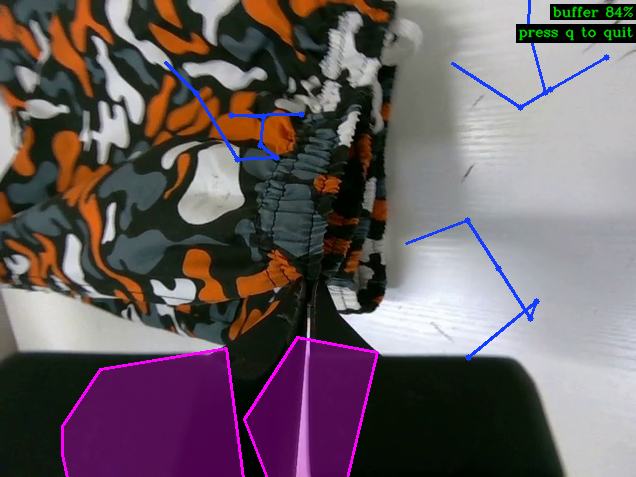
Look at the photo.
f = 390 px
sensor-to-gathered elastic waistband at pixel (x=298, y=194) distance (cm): 15.2
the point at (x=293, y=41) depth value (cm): 21.0
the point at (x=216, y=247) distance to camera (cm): 19.5
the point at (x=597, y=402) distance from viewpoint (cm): 19.7
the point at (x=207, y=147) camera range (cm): 21.4
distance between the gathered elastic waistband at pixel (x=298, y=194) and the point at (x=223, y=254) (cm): 6.3
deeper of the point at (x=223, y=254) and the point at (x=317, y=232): point at (x=223, y=254)
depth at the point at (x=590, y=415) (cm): 20.0
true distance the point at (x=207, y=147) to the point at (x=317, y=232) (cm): 10.4
